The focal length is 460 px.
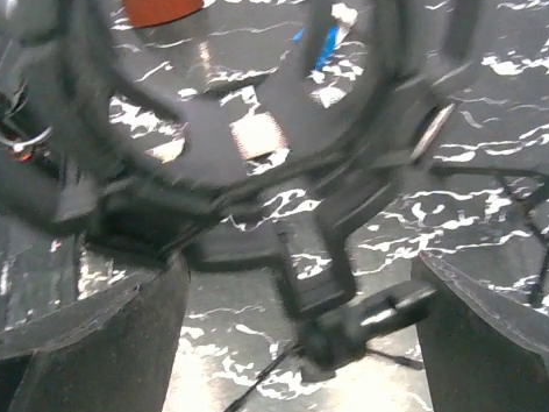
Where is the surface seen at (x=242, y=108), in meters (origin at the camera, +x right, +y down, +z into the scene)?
(-0.034, -0.105, 0.496)

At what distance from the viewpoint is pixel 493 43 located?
50.3 cm

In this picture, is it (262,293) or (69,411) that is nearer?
(69,411)

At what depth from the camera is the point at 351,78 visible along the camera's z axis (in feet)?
1.636

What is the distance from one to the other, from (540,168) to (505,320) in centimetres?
43.7

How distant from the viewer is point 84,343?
0.081 m

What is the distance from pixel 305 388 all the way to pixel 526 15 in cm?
48.3

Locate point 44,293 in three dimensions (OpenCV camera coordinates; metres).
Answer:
(-0.219, 0.084, 0.447)

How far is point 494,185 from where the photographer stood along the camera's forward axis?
1.474 ft

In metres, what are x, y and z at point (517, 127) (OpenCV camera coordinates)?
(0.259, -0.084, 0.468)

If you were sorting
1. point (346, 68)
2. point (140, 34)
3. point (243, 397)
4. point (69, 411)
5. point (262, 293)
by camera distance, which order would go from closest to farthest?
point (69, 411)
point (243, 397)
point (262, 293)
point (346, 68)
point (140, 34)

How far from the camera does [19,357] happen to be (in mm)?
66

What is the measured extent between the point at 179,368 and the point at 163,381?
310mm

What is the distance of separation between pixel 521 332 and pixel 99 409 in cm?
7.9

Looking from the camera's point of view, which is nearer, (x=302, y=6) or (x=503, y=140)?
(x=503, y=140)

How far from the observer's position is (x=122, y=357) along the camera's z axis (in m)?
0.098

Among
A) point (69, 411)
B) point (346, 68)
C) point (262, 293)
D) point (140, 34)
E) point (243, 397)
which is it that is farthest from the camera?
point (140, 34)

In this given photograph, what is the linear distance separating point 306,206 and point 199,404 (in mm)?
205

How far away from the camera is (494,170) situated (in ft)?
1.490

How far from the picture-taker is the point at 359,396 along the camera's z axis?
0.396 metres

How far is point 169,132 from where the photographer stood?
492 millimetres

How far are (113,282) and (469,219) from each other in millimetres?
353

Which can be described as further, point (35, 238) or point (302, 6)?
point (302, 6)
